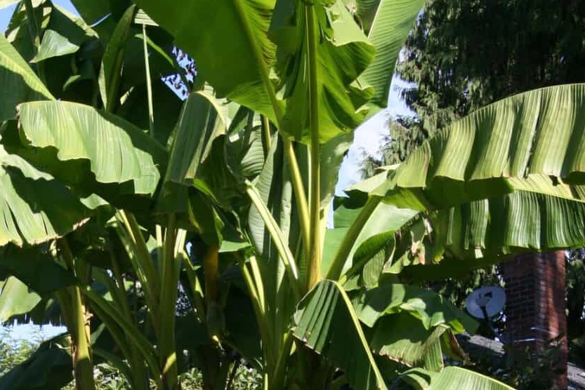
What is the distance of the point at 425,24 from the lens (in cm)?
1778

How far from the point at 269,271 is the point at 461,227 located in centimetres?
135

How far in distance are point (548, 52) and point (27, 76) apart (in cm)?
796

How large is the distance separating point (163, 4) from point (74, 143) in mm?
881

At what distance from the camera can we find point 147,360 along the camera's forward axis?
6248 mm

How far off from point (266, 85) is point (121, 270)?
7.49 feet

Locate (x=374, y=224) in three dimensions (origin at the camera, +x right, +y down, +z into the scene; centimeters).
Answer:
(53, 19, 593)

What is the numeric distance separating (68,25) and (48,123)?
7.36ft

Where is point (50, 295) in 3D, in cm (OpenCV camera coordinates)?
(-166, 69, 613)

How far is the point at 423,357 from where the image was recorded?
195 inches

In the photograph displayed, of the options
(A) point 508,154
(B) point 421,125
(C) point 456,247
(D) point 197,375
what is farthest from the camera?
(B) point 421,125

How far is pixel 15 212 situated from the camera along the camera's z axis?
184 inches

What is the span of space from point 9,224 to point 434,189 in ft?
7.26

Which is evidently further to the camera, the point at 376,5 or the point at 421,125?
the point at 421,125

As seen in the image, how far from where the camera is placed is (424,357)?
494 centimetres

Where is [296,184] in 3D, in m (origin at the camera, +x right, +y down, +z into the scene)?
(0.02, -0.07, 5.48)

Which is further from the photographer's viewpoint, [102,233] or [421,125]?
[421,125]

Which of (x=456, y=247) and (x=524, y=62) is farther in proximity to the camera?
(x=524, y=62)

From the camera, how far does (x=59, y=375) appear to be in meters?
7.23

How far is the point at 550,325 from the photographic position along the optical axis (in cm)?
1172

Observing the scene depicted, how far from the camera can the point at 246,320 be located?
6874mm

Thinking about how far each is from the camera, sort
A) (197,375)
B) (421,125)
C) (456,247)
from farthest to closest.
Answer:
(421,125), (197,375), (456,247)

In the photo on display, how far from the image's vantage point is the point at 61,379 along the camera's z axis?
286 inches
